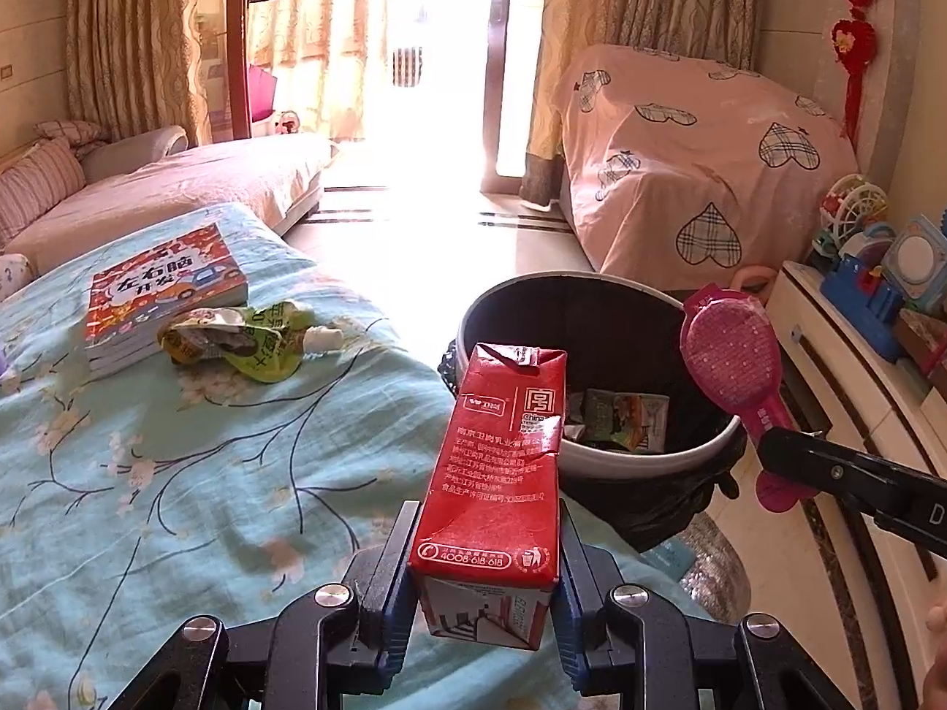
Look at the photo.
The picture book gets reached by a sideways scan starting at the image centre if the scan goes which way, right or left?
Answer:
Left
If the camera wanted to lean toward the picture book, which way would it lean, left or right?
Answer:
Left
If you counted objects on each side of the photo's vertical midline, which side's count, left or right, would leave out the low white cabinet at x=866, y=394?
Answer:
Left
